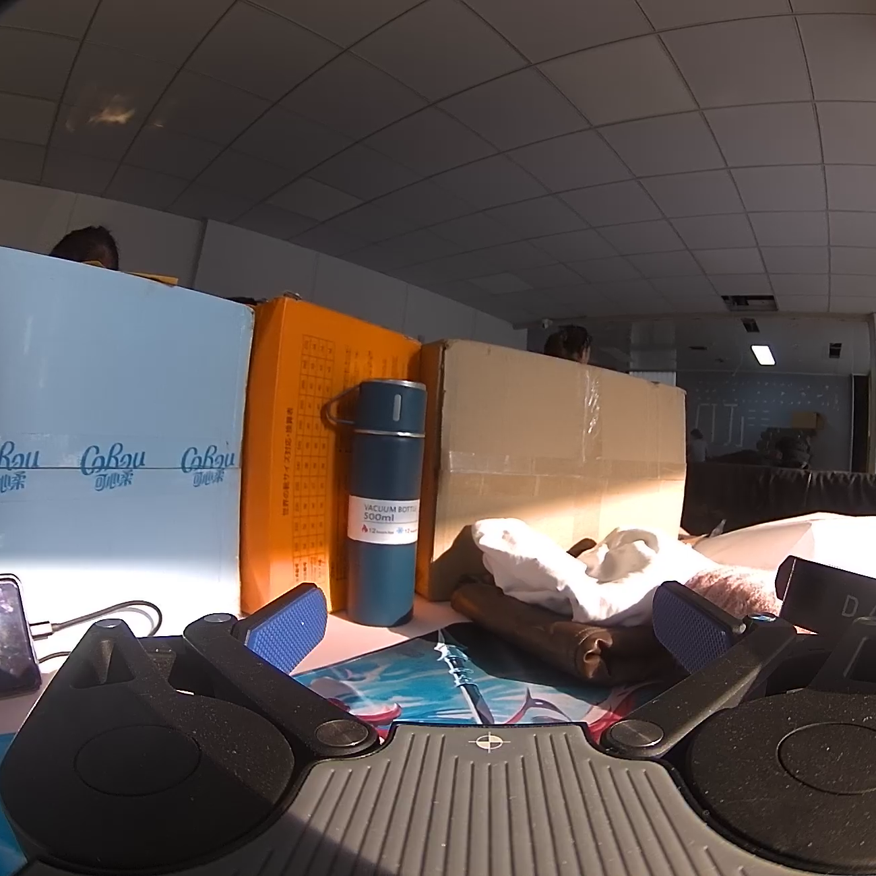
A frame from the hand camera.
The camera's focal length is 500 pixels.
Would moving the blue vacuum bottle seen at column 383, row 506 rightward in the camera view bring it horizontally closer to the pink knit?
yes

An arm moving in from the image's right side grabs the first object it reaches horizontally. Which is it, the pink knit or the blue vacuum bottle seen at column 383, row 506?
the pink knit

